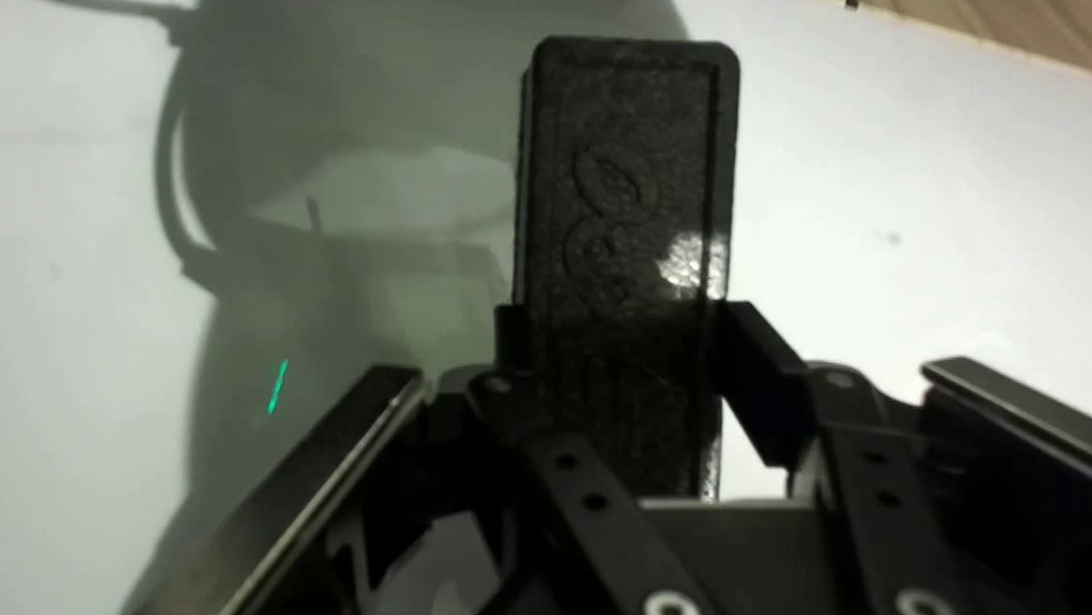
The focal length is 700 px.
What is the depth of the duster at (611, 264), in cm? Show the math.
Actual size ≈ 5.1 cm
Endpoints: (513, 259), (729, 272)
Apparent size = sqrt((729 - 513)^2 + (272 - 259)^2) = 216 px
Depth = focal length * actual size / apparent size = 700 * 5.1 / 216 = 16.5 cm
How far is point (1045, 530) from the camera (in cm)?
10.1
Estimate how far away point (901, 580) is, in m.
0.073
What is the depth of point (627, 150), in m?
0.166
